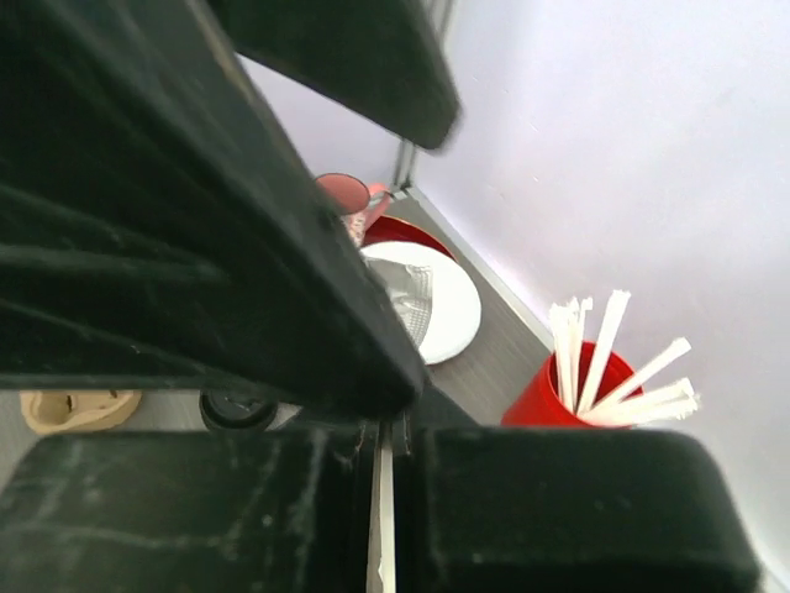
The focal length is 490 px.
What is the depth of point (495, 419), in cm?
62.8
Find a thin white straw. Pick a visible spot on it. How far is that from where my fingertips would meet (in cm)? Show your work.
Where the fingertips would meet: at (387, 354), depth ≈ 14.9 cm
Thin white straw: at (679, 346), depth ≈ 48.0 cm
Ahead = object depth − fingertip depth = 48.0 − 14.9 = 33.1 cm
Right of the fingertips ≈ 28.6 cm
Down from the fingertips ≈ 3.3 cm
Total distance = √(ahead² + right² + down²) = √(33.1² + 28.6² + 3.3²) = 43.9 cm
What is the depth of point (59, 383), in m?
0.06
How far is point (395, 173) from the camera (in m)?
0.90
